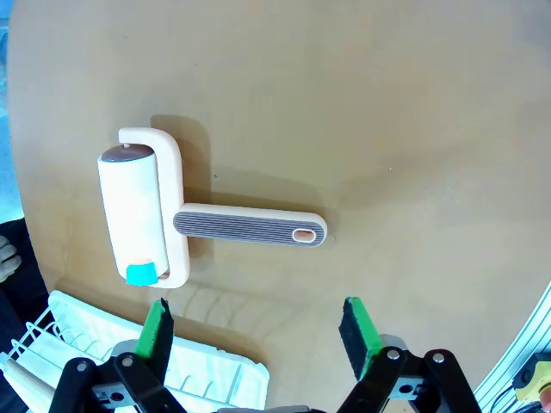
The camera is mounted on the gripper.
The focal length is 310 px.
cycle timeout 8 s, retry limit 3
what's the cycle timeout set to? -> 8 s
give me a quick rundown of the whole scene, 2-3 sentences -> A white lint roller with a grey-striped handle lies on a tan tabletop. Two black gripper fingers with green tips reach in from the bottom edge, with a white slotted rack or basket at the lower left. Part of a yellow and black object shows at the lower right edge.
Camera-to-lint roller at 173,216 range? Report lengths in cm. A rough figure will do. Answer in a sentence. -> The depth of the lint roller at 173,216 is 22 cm.
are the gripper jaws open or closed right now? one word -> Open
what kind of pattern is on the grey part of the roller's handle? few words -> Thin parallel ridges along its length
